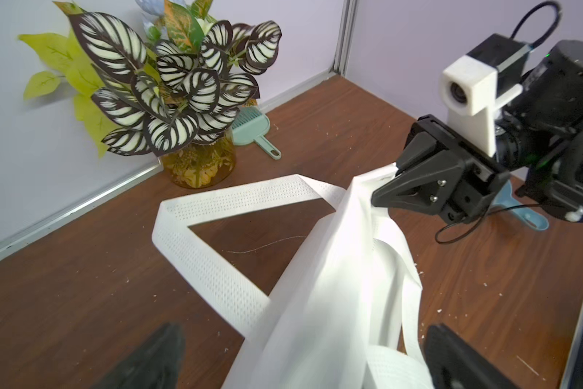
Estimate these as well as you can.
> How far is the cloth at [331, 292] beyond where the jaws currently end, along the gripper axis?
about 47 mm
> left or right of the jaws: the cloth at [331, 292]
right
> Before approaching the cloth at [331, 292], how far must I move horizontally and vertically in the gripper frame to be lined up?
right: 17 mm, then down: 34 mm
